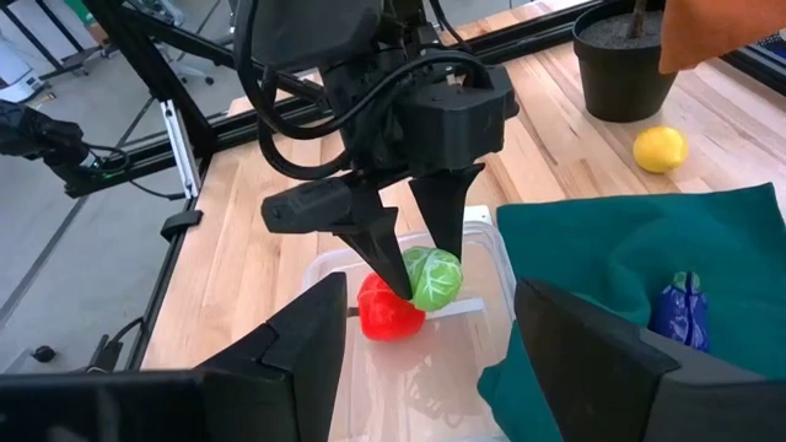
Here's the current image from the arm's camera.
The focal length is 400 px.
Operator: The arm nudges the lemon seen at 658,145 directly toward the red tomato seen at 391,318. In which image direction does the lemon move, left or right?
Robot: Left.
Operator: If I'm looking into the lens and want the red tomato seen at 391,318 moved next to the lemon, do I move it to my right or left?
Robot: Left.
Operator: To crop the lemon out of the photo while keeping the red tomato seen at 391,318, which edge should you trim from: bottom or top?
Robot: Top.
